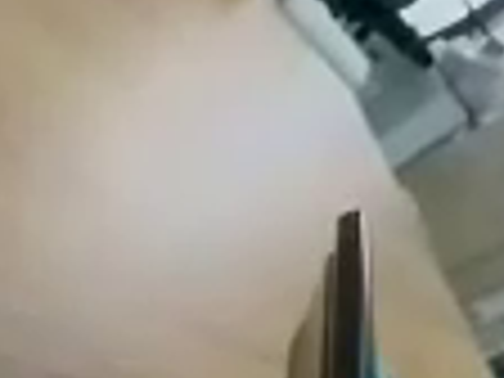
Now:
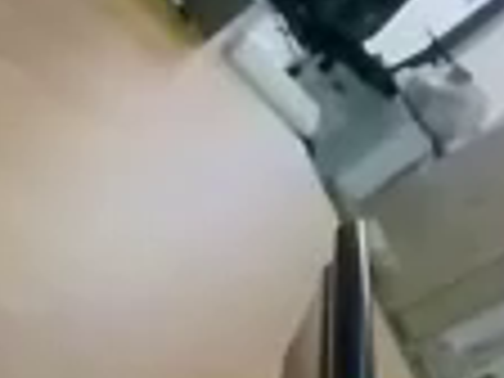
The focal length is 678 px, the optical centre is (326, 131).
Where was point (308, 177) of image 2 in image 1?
[360, 129]
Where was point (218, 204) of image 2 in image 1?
[284, 134]
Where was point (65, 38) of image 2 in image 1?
out of view
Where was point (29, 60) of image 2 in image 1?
out of view
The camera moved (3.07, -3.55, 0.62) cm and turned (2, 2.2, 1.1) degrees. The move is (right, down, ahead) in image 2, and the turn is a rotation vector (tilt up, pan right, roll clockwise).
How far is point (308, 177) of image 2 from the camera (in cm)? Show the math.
Same point in image 1: (360, 129)
Lens distortion: small
With the camera's turn undone = (360, 129) rotated by (-2, -2.2, -1.1) degrees = (334, 152)
Disparity in x = 334 - 308 = 26 px
Pixels from centre = 334 - 326 = 8 px
Depth = (focal length · move right - pixels from centre · move ahead) / disparity = (678 · 3.07 - 8 · 0.62) / 26 = (2081.46 - 4.96) / 26 = 2076.5 / 26 = 79.9 cm
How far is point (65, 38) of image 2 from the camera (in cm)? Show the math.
Same point in image 1: out of view, so can't triangulate
Depth ≈ 46.2 cm
